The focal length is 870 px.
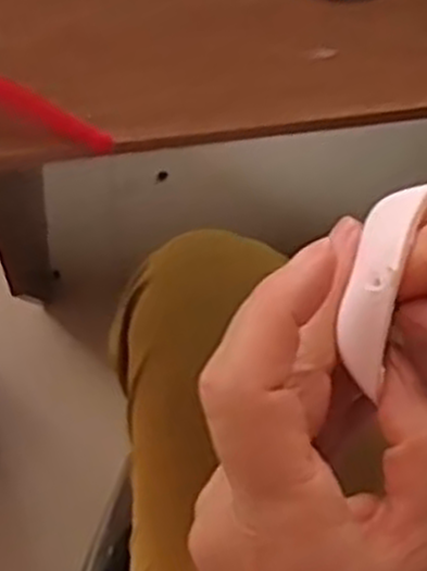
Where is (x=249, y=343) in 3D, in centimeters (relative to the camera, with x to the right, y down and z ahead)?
(0.8, 1.3, 20.1)

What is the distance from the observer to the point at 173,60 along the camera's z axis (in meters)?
0.30

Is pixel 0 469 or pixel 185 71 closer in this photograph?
pixel 185 71

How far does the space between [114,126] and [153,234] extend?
0.73 m

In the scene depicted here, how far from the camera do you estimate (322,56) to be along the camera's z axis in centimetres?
29.6

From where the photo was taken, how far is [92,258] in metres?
1.01

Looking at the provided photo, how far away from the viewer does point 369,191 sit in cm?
100.4

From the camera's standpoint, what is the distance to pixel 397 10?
0.966ft

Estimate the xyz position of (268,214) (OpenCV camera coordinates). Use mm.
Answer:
(66, -84, 1028)

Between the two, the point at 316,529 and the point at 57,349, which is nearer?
the point at 316,529

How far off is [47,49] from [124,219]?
2.360ft

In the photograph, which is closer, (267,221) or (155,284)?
(155,284)

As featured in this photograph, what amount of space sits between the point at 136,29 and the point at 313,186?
72.9cm

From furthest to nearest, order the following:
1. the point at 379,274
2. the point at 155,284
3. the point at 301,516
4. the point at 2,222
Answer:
the point at 2,222 → the point at 155,284 → the point at 379,274 → the point at 301,516

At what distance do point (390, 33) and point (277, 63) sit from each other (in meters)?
0.04

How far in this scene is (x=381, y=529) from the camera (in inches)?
8.65

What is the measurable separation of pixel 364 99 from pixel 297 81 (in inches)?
0.95

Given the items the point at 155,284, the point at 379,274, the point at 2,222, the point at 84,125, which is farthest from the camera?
the point at 2,222

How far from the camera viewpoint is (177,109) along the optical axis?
0.973 ft

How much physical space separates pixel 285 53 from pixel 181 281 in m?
0.25

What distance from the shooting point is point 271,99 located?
0.970ft

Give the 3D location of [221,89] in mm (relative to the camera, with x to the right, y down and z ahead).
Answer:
(3, -68, 297)

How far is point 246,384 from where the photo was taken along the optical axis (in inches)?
7.79
